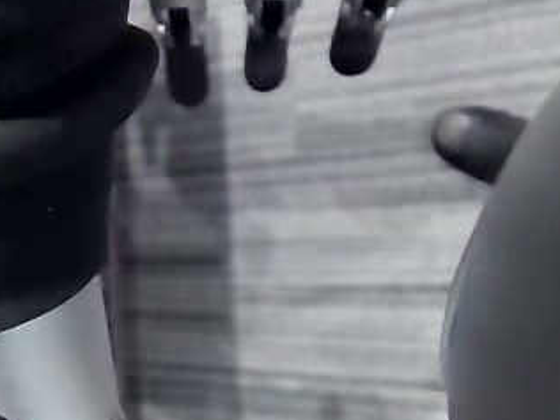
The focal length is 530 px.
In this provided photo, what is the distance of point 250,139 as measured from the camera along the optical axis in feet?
2.150

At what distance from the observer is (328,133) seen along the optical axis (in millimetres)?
617

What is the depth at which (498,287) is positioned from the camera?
6.65 inches

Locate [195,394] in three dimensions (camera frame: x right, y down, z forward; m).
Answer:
(-0.109, 0.234, 0.701)

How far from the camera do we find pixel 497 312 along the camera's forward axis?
0.168 metres

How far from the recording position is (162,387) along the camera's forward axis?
721mm

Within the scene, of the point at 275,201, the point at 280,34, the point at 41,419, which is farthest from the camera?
the point at 275,201

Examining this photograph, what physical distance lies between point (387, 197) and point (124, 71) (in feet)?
1.805

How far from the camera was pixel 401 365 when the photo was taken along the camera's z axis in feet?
1.964

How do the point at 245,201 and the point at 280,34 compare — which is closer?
the point at 280,34

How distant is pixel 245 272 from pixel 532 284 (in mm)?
523

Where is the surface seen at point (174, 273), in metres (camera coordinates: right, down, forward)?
(-0.140, 0.082, 0.706)

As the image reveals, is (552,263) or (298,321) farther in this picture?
(298,321)

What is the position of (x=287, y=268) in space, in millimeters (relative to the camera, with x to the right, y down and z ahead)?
(8, 68, 645)

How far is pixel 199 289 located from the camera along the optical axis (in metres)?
0.693

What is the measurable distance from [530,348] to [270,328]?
0.515 m

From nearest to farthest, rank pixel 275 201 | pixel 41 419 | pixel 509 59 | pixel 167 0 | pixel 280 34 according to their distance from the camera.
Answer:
pixel 41 419, pixel 167 0, pixel 280 34, pixel 509 59, pixel 275 201

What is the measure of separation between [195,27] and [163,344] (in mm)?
637

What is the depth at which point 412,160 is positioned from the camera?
1.912 feet

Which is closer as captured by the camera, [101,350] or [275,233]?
[101,350]

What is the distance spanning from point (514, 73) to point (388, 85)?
12.3 centimetres

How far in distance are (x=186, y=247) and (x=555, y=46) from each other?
0.470 metres

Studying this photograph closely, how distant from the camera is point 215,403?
27.20 inches
